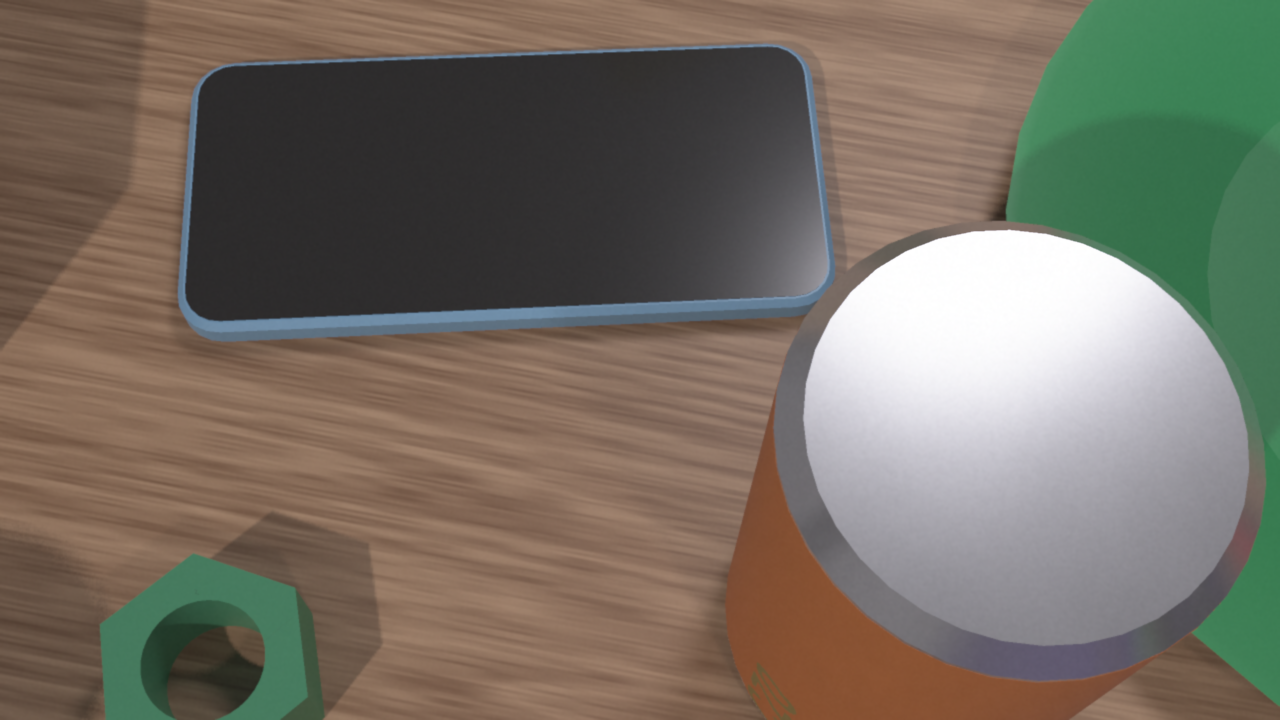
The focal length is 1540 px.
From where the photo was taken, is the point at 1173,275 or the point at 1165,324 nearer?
the point at 1165,324

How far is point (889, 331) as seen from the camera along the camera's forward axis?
0.23 metres

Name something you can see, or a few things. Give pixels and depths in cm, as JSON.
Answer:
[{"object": "nut", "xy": [197, 611], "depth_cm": 31.2}]

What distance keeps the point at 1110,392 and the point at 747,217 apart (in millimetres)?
141

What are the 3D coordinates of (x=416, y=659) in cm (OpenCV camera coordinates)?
(-4.7, 6.3, 32.3)

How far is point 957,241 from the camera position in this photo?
0.24m

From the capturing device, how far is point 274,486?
13.30 inches

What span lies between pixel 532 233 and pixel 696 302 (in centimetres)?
4.1

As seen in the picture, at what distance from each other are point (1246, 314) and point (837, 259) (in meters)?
0.10

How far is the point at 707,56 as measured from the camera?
377 mm

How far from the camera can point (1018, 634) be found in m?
0.21

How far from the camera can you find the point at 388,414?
34.5cm

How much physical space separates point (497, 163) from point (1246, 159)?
18.1 centimetres

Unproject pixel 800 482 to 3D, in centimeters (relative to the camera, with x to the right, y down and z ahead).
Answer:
(2.4, 1.8, 22.6)

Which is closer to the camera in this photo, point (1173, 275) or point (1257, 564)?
point (1257, 564)

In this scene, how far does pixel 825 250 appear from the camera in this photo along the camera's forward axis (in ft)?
1.17

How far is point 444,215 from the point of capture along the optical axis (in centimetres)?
35.7

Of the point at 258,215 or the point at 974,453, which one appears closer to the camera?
the point at 974,453
